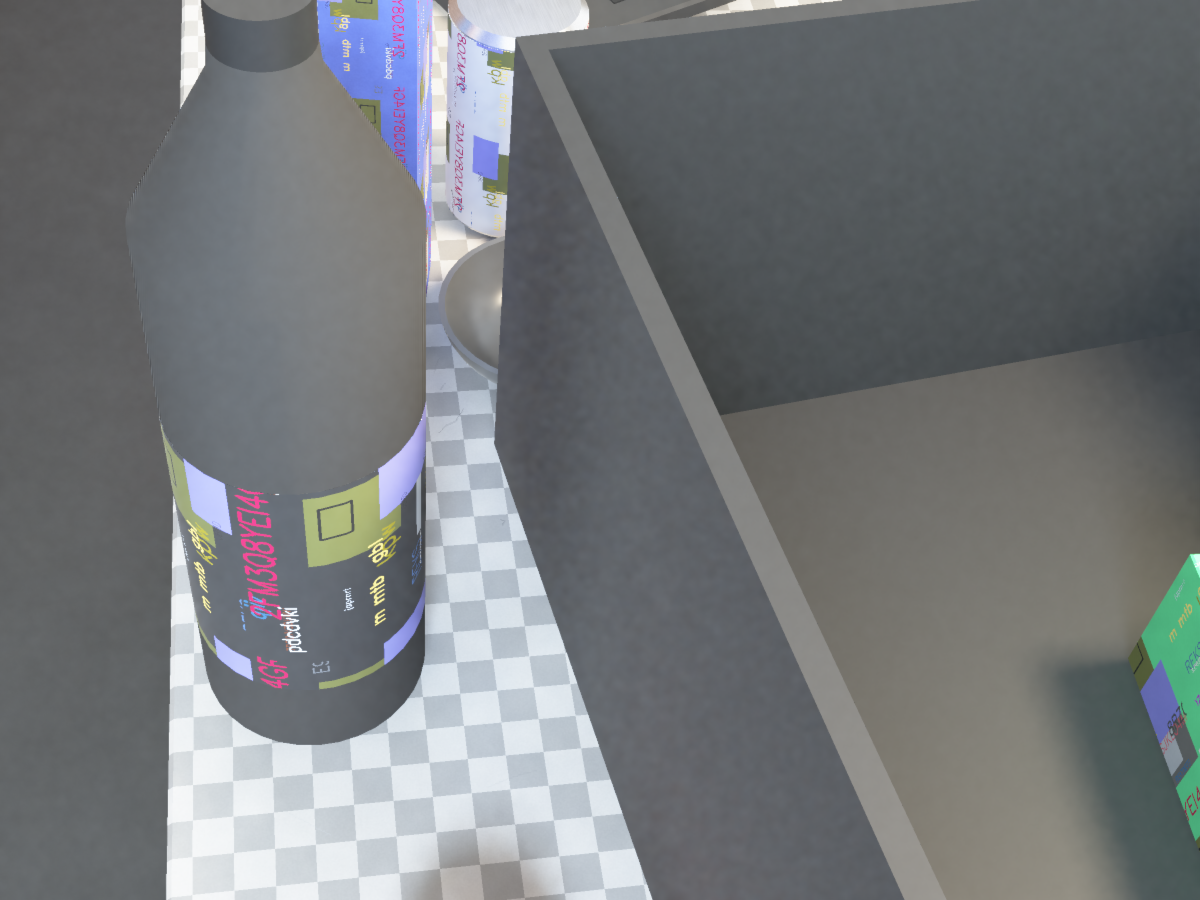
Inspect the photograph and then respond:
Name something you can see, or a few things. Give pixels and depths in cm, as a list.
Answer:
- bottle (289, 378): 47.1 cm

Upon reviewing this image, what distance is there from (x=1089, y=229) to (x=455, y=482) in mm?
309

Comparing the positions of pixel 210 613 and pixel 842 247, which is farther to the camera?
pixel 842 247

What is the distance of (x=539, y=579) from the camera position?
688mm

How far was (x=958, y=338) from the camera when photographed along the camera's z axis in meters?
0.766

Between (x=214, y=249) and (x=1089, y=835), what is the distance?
1.324 ft

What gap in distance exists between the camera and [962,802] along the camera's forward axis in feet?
2.073

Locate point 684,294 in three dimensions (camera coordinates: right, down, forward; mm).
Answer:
(36, -66, 684)

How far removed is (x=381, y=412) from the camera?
50.2 cm

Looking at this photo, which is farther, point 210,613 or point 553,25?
point 553,25

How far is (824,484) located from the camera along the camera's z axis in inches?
28.84

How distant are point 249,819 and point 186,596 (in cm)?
10.7

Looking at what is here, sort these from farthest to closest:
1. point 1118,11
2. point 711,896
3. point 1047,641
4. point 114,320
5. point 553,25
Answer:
point 114,320, point 553,25, point 1047,641, point 1118,11, point 711,896

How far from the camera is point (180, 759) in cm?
61.9

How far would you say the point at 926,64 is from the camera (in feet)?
2.054

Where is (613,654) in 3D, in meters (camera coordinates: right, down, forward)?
(0.005, 0.075, 0.589)

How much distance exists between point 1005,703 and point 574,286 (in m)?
0.262

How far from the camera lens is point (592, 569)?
0.598 metres
